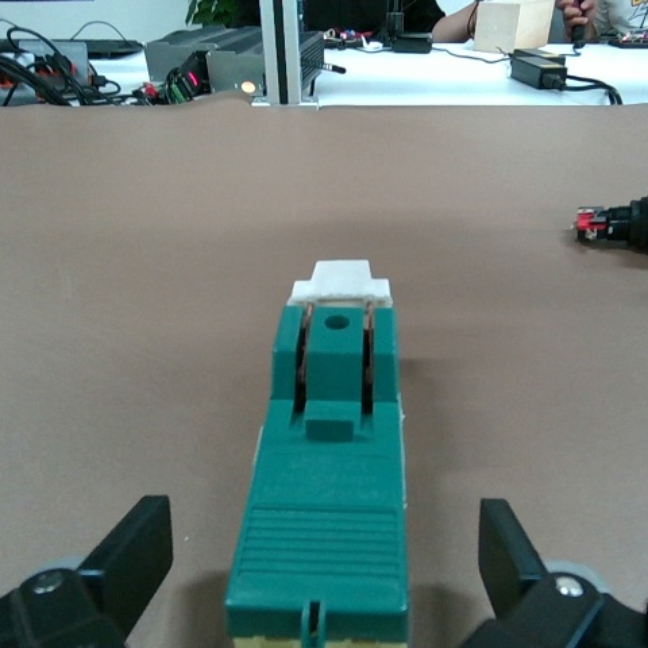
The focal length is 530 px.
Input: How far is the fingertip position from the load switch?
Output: 0.026 metres
